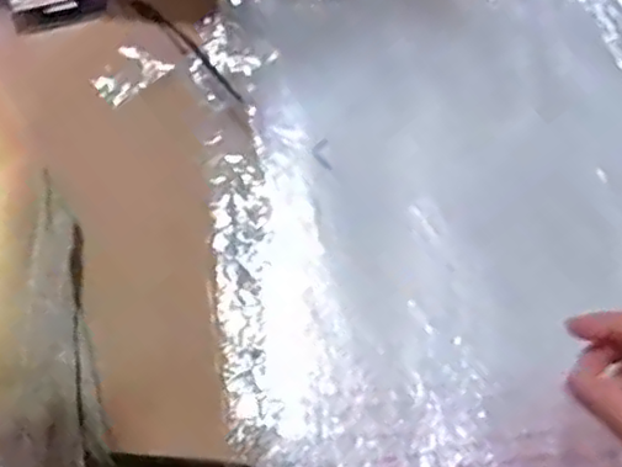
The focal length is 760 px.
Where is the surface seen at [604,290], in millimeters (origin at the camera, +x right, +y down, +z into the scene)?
(202, 41, 546)

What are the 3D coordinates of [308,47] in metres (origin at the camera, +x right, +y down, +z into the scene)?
(-0.003, -0.143, 0.600)

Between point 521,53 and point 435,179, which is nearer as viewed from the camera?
point 435,179

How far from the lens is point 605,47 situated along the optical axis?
0.639m

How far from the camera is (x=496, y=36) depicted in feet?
2.086

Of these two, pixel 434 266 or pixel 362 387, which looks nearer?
pixel 362 387

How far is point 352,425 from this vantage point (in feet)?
1.521

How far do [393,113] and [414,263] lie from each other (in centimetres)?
12.6

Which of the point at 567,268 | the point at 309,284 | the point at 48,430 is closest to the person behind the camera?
the point at 48,430

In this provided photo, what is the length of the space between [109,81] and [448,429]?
35.9cm

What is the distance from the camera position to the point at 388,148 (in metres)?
0.574

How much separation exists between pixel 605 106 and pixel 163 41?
1.138ft

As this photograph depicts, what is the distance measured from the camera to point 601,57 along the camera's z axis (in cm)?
63.5

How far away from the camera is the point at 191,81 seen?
0.582 metres

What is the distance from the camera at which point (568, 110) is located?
616 mm

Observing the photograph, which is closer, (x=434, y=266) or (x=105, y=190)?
(x=434, y=266)

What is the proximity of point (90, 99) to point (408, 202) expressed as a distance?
0.256m

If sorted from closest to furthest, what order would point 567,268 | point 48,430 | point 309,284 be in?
1. point 48,430
2. point 309,284
3. point 567,268

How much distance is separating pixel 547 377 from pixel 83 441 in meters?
0.297

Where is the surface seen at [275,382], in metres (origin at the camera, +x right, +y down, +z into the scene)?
(-0.023, 0.094, 0.472)

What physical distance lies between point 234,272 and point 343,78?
0.190 m

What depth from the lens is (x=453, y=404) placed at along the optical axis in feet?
1.569

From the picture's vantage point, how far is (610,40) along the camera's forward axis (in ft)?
2.115
